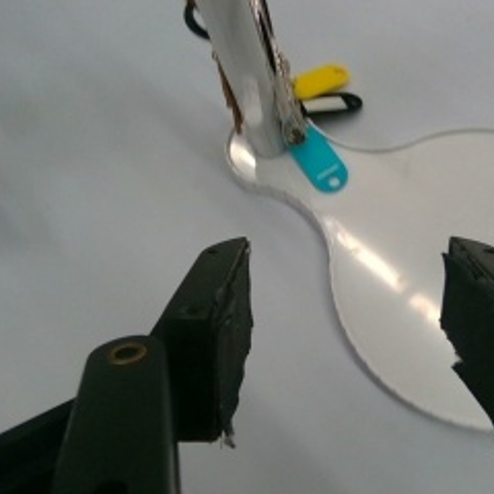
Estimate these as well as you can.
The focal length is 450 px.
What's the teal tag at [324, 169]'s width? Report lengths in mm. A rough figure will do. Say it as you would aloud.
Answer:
Twenty-three millimetres.
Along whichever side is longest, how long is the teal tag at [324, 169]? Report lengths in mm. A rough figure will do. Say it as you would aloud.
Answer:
Thirty-eight millimetres.
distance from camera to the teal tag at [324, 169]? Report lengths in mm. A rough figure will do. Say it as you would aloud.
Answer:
Two hundred seventy millimetres.
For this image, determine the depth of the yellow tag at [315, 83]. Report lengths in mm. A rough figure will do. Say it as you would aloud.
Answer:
Two hundred ninety millimetres.
